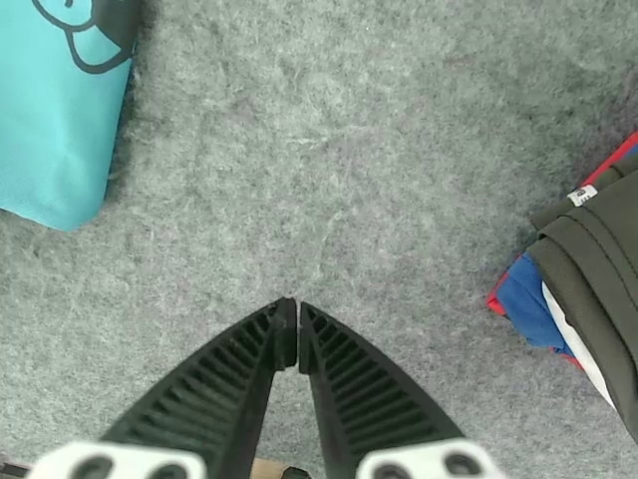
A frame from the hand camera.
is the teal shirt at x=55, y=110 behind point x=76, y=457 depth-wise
Yes

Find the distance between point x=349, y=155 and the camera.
Roughly 22.4 centimeters

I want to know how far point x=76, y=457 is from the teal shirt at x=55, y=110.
Roughly 16.7 centimeters

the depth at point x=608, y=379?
Roughly 19.0 centimeters

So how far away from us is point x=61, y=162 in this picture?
Roughly 19.8 centimeters

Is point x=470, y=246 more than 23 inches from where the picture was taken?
No

